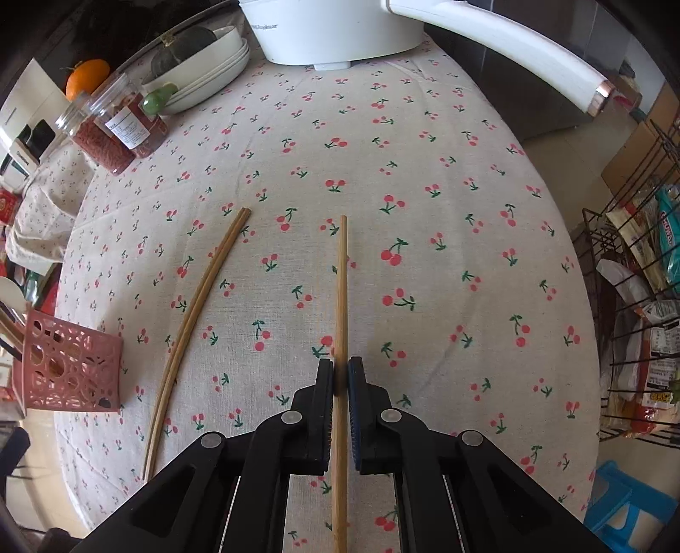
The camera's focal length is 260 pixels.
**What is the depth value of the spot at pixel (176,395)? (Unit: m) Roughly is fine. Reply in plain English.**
0.14m.

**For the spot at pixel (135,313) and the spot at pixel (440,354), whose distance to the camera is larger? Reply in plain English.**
That would be the spot at pixel (135,313).

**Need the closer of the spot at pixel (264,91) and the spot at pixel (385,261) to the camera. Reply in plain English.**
The spot at pixel (385,261), it seems.

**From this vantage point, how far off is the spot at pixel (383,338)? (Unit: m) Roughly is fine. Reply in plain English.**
The depth is 0.14m.

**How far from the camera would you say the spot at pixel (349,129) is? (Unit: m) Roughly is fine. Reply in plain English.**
I'd estimate 0.18m.

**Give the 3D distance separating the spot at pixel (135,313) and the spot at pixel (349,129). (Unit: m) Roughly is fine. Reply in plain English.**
It comes to 0.23m.

